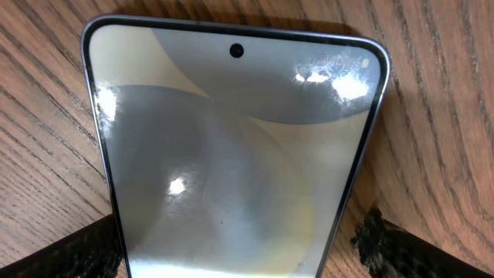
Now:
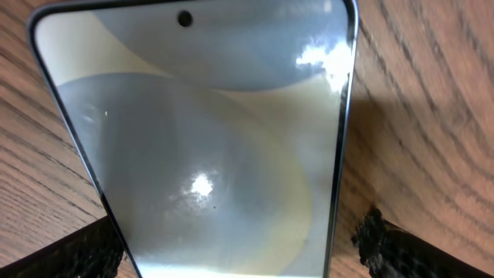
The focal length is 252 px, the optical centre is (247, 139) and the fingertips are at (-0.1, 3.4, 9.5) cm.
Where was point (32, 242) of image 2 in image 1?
[32, 232]
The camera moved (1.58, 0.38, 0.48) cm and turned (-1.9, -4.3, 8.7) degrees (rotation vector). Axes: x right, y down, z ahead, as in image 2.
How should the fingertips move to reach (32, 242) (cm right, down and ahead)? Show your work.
In image 1: (32, 232)
Lens distortion: small
Without the rotation = (32, 232) rotated by (1.9, 4.3, -8.7) degrees = (80, 246)
Disparity in x = 80 - 32 = 48 px
Pixels from centre = 80 - 247 = -167 px
Depth = (focal length * move right - pixels from centre * move ahead) / disparity = (252 * 1.58 - (-167) * 0.48) / 48 = (398.16 - (-80.16)) / 48 = 478.32 / 48 = 10.0 cm
Right of the camera = (x - centre x) * depth / focal length = (32 - 247) * 10.0 / 252 = -8.5 cm
Down from the camera = (y - centre y) * depth / focal length = (242 - 139) * 10.0 / 252 = 4.1 cm
Offset = (right, down, depth) - fingertips = (-8.5, 4.1, 10.0) - (-0.1, 3.4, 9.5) = (-8.4, 0.7, 0.5) cm
If I closed now, would that point be between the fingertips? no
